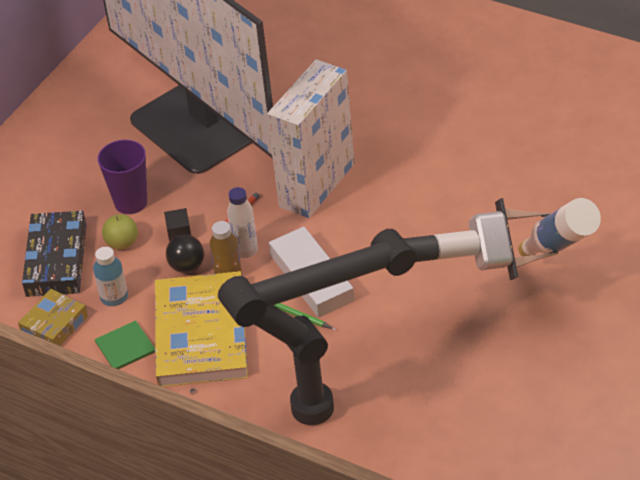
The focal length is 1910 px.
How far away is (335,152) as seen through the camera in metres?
3.344

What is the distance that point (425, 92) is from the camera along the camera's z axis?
355.0cm

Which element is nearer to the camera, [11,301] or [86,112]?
[11,301]

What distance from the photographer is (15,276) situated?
3.298 metres

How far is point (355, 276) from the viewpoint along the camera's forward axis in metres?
2.926

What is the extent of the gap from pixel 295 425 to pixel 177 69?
2.537 ft

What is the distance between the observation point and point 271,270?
3.262m

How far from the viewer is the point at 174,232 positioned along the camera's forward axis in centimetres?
330.2

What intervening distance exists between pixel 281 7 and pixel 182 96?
1.041 ft

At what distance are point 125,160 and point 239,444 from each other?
99.5 centimetres

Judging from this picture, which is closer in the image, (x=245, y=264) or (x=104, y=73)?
(x=245, y=264)

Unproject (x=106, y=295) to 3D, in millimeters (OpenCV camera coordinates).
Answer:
(-360, 93, 3212)

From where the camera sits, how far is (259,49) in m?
3.151

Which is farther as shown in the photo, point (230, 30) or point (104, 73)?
point (104, 73)

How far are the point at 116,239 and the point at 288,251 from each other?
0.987 feet

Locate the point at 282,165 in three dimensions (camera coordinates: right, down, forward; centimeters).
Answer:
(-6.5, -12.8, 328.1)

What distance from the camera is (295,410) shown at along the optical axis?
300.6 centimetres
